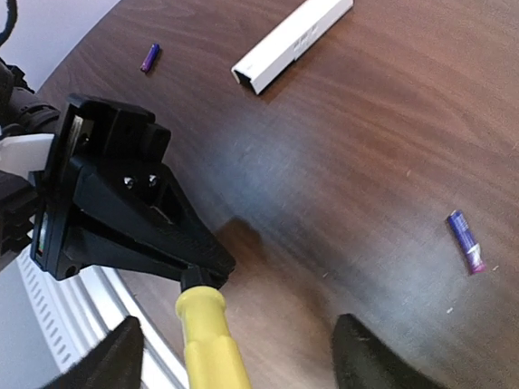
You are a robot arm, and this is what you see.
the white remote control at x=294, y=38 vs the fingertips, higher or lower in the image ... Higher.
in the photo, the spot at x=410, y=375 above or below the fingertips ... Below.
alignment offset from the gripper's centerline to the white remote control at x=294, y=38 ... Right by 5.3 cm, up by 9.2 cm.
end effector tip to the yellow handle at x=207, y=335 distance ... 1.2 cm.
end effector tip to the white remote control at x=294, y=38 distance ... 24.5 cm.
